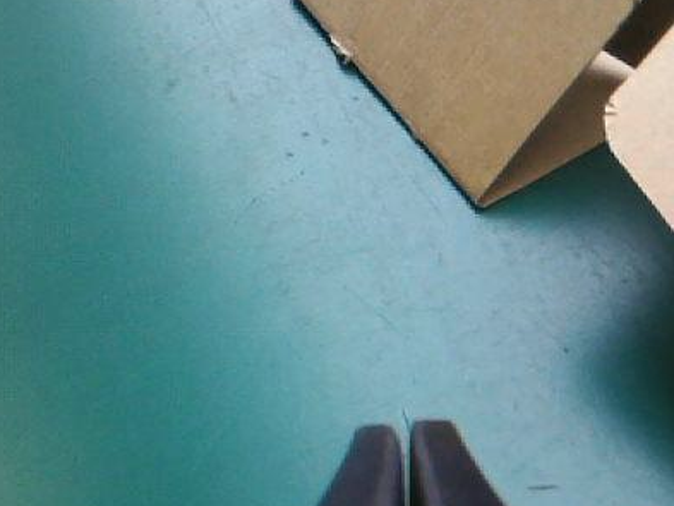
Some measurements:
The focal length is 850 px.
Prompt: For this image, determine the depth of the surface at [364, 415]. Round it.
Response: Around 12 inches.

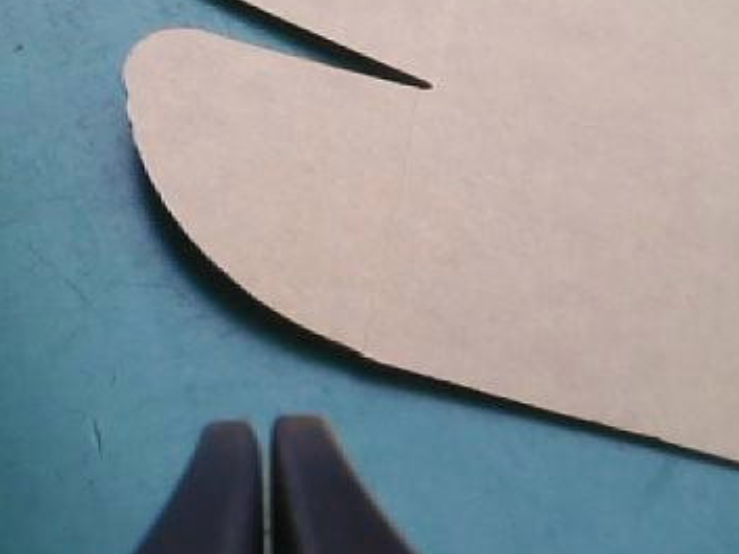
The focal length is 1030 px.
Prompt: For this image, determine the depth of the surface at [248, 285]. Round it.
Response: Around 12 inches.

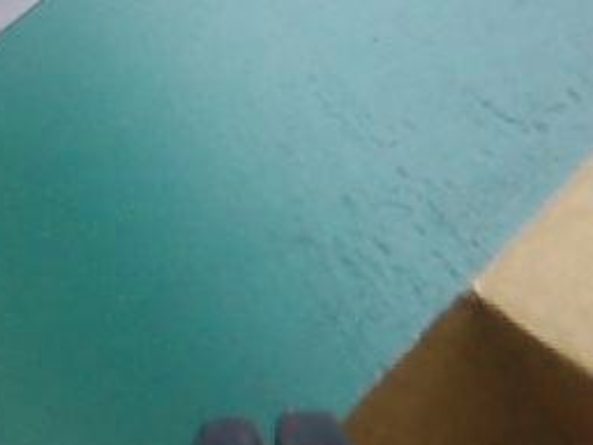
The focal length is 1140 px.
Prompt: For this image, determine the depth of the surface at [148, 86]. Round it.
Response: Around 24 inches.

